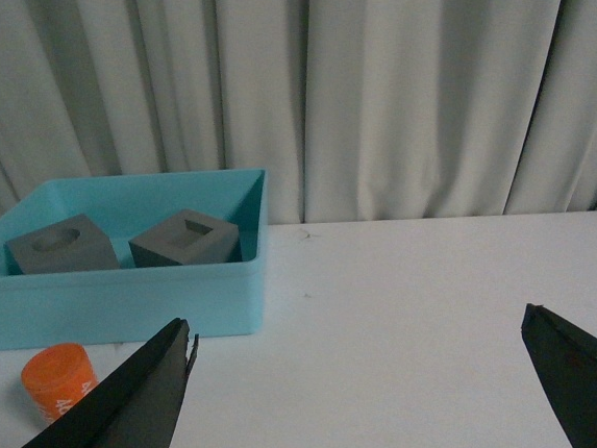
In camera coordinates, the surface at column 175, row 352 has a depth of 9.1 centimeters.
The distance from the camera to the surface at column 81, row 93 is 55.5 centimeters.
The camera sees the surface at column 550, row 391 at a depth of 9.1 centimeters.
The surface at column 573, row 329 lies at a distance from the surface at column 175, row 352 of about 8.6 centimeters.
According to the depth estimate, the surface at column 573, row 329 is 8.6 centimeters from the camera.
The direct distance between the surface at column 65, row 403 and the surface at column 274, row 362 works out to 18.6 centimeters.
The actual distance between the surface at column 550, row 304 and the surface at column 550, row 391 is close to 45.6 centimeters.
